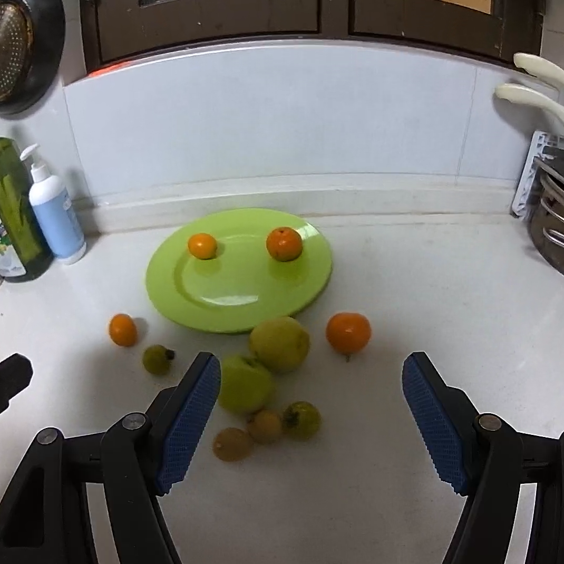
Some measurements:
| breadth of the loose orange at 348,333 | 4.0 centimeters. |
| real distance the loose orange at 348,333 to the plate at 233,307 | 12.7 centimeters. |
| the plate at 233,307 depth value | 33.2 centimeters. |
